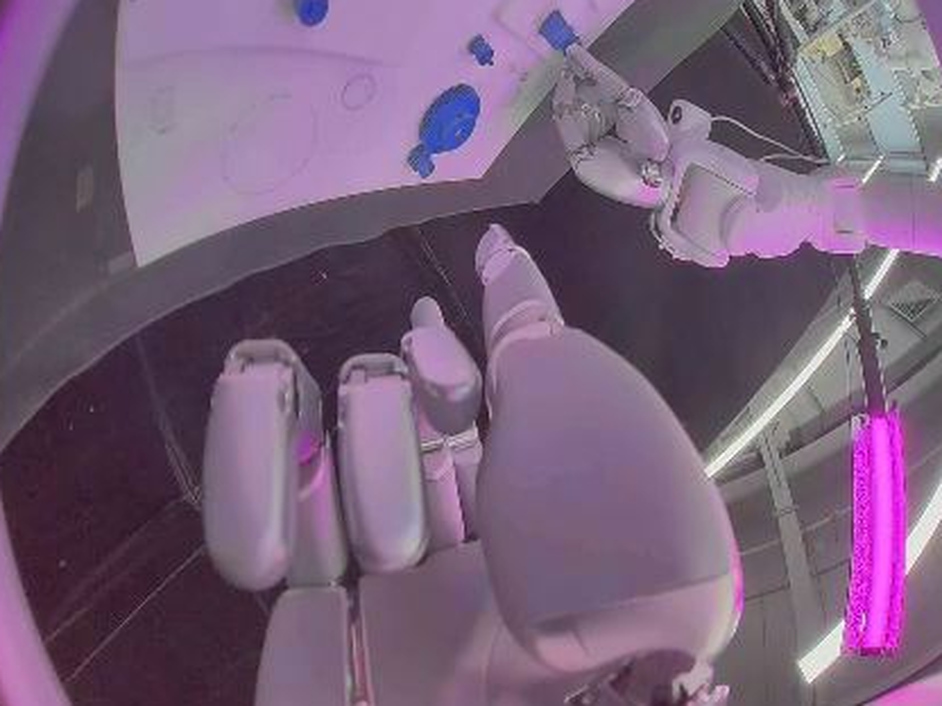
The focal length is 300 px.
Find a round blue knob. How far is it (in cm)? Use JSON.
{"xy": [449, 123], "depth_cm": 23.0}
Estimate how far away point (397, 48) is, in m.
0.148
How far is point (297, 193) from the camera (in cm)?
18.3
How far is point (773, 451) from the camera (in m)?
1.962
